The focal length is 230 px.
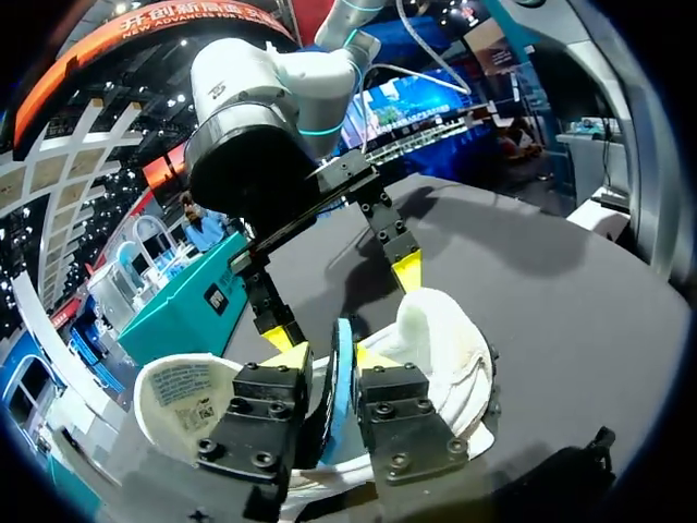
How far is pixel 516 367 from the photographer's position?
13.1cm

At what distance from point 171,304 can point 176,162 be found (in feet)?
21.714

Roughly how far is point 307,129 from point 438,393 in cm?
30.9

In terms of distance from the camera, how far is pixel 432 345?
87 millimetres

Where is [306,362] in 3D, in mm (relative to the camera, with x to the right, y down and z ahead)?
(-15, 45, 96)

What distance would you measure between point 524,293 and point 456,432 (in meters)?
0.181

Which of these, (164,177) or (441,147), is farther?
(164,177)

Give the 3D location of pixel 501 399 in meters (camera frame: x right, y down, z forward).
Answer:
(0.122, 0.105, 0.119)

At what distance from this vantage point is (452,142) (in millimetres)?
2086

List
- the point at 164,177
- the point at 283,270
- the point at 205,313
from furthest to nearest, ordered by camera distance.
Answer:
the point at 164,177 → the point at 283,270 → the point at 205,313

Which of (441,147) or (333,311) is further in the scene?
(441,147)

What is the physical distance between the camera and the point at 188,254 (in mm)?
5057

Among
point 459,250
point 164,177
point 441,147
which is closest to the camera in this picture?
point 459,250

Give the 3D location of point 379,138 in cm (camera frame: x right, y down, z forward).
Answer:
(40.2, -125.4, 212.4)

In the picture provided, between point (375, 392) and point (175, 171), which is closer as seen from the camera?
point (375, 392)

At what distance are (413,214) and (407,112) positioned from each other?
2.208 meters

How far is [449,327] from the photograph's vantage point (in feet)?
0.278

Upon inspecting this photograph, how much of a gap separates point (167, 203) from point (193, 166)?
22.411 ft

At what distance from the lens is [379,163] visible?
2.146 m

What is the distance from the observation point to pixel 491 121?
2.294 metres

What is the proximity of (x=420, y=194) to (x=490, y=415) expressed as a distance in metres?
0.573

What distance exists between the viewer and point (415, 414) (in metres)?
0.061

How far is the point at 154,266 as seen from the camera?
445.8 centimetres
